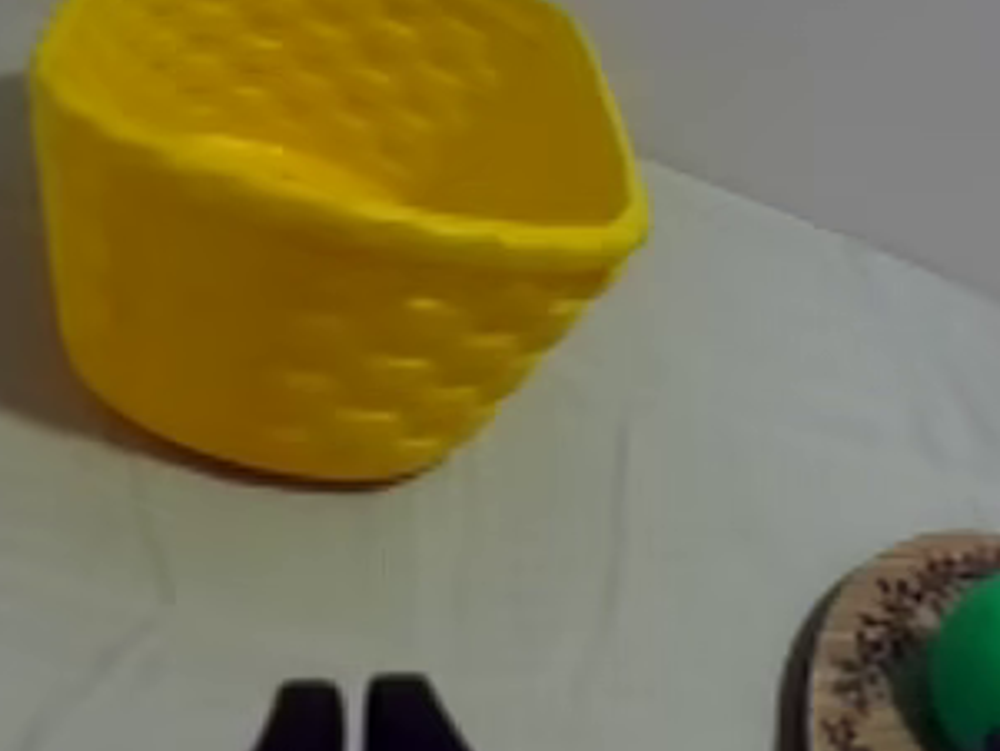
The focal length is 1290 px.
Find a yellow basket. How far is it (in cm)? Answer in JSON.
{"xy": [294, 294], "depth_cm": 35.0}
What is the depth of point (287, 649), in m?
0.374
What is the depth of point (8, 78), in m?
0.555
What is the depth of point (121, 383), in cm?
39.8
